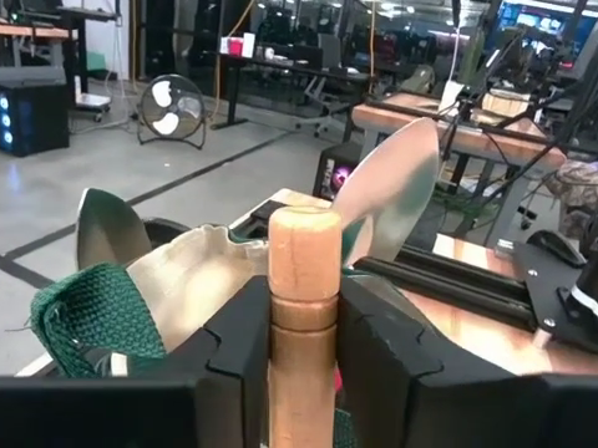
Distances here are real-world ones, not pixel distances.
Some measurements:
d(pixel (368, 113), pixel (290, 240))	1.71 m
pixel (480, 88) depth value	1.69 m
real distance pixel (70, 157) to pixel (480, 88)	2.84 m
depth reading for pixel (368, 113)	1.71 m
